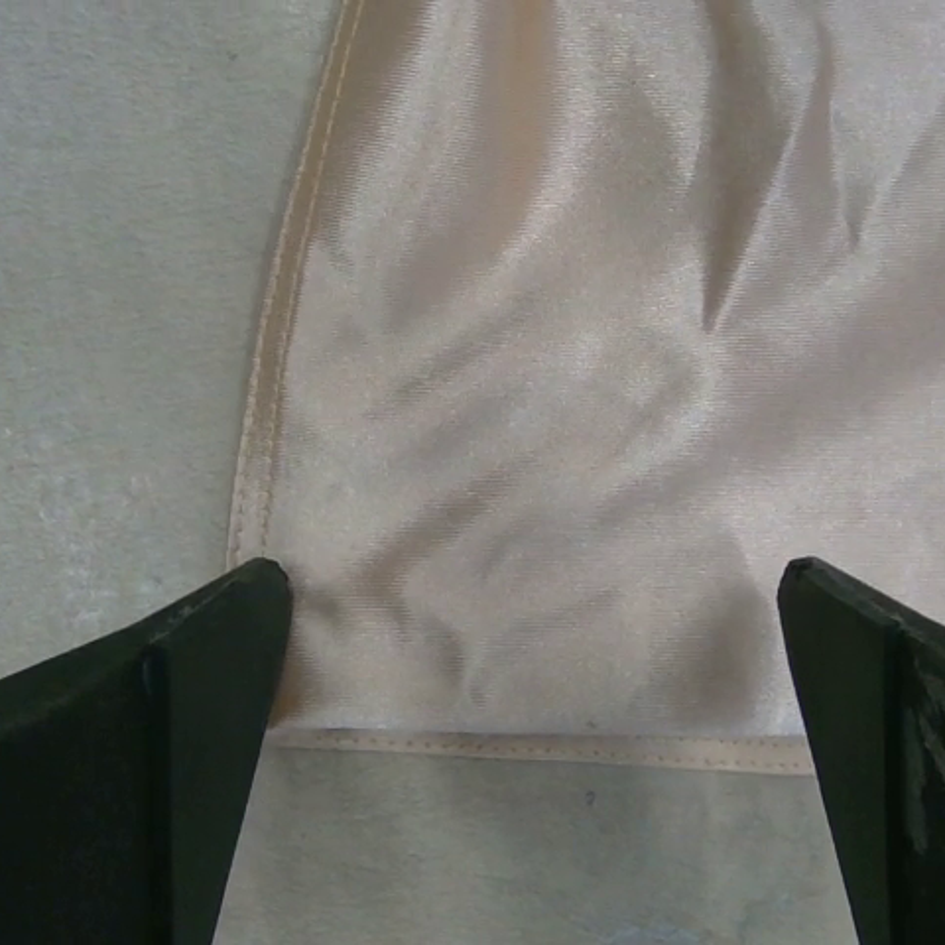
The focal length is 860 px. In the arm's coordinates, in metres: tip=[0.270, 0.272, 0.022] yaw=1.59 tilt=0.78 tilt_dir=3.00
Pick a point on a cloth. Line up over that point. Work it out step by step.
Cloth: pixel (859, 284)
Going straight down, the gripper lands at: (521, 557)
Error right in the picture ≈ 0.067 m
Error up in the picture ≈ 0.052 m
Picture right, in the arm's axes = (cos(yaw), sin(yaw)) = (cos(1.59), sin(1.59)) = (-0.019, 1.000)
Picture up, in the arm's axes = (-sin(yaw), cos(yaw)) = (-1.000, -0.019)
Move = error right × picture right + error up × picture up = 0.067 × (-0.019, 1.000) + 0.052 × (-1.000, -0.019) = (-0.053, 0.066) m
Target = tip + move = (0.270, 0.272) + (-0.053, 0.066) = (0.217, 0.338) m
Length of the move = √((-0.053)² + 0.066²) = 0.085 m
Lined up to begin with (within 0.02 m)? 0.085 ≥ 0.02, so no
